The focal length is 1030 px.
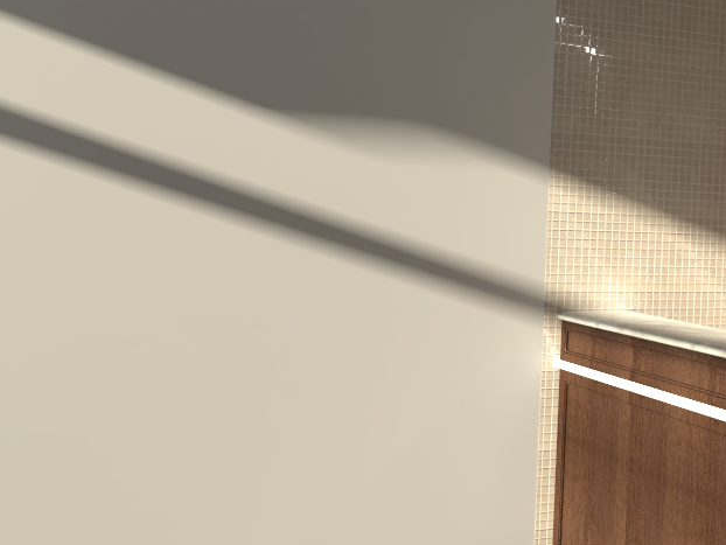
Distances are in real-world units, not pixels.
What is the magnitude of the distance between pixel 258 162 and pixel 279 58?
1.16 ft

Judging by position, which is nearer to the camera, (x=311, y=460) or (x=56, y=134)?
(x=56, y=134)

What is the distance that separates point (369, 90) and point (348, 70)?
0.10 meters

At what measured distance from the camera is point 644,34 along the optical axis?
3.89m

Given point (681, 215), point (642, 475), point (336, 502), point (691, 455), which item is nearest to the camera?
point (691, 455)

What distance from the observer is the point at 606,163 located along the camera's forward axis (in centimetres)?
388

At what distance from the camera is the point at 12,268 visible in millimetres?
3221

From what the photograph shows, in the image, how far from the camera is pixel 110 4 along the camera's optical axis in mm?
3247

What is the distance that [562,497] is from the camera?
3.87 m

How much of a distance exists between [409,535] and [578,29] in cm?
196

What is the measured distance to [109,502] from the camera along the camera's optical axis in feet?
11.1

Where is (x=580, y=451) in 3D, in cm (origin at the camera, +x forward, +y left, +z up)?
(375, -80, -65)

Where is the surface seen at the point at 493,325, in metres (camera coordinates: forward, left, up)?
(3.77, -0.48, -0.19)

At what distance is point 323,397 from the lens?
358 cm

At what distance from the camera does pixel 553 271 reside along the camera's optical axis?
384 centimetres

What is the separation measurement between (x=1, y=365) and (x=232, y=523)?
35.6 inches

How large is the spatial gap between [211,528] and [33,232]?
3.67ft

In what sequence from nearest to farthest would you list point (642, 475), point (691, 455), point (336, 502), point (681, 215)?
point (691, 455), point (642, 475), point (336, 502), point (681, 215)

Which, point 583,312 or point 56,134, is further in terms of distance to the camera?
point 583,312

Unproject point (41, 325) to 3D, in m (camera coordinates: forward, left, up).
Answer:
(3.26, 0.98, -0.16)

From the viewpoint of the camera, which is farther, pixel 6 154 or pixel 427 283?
pixel 427 283

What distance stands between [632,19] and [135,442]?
237cm

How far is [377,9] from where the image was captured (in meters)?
3.53
